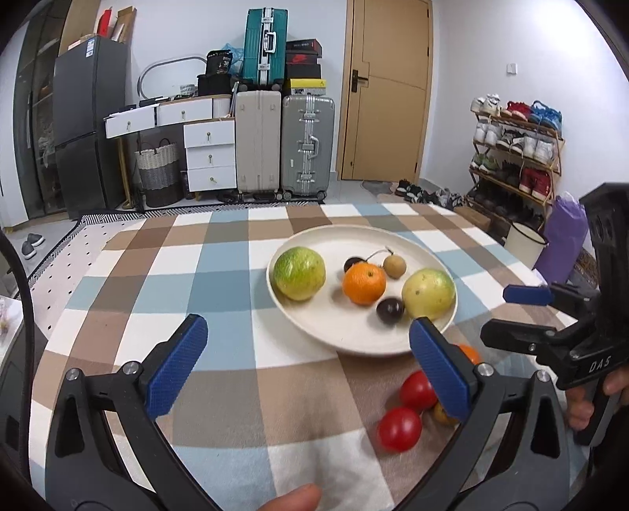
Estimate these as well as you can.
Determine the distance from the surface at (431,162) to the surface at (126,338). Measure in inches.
104.1 inches
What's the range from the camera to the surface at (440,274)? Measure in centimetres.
19.6 centimetres
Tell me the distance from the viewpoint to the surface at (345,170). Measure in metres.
2.208 metres
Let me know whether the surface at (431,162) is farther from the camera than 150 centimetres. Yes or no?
yes
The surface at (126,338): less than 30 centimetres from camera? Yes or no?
yes
